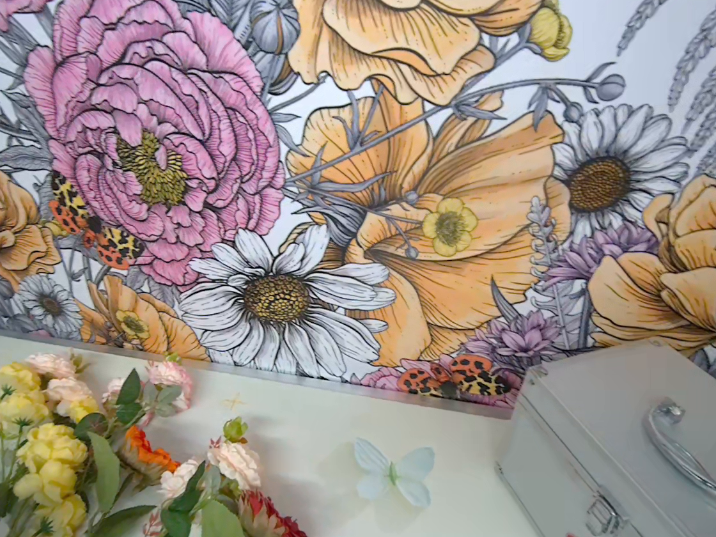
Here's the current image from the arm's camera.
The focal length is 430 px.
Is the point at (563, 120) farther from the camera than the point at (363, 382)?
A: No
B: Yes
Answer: A: No
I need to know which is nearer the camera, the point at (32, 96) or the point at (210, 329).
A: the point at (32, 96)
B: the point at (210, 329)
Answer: A: the point at (32, 96)
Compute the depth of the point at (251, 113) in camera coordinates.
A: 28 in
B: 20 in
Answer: B: 20 in
